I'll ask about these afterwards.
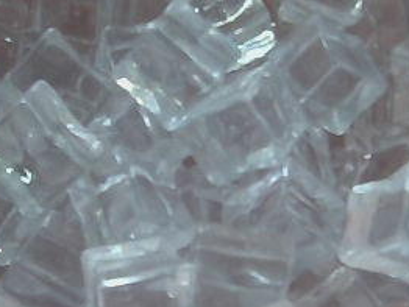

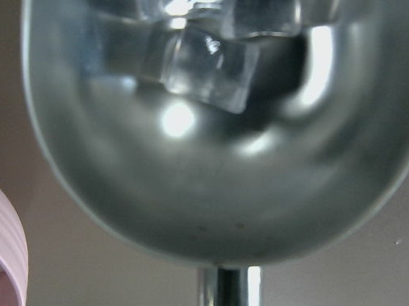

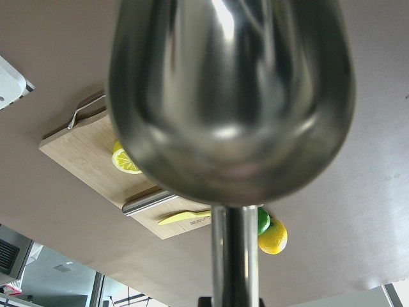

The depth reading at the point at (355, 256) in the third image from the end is six inches.
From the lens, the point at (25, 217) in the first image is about seven inches away.
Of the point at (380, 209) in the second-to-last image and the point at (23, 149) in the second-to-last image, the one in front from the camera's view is the point at (23, 149) in the second-to-last image.
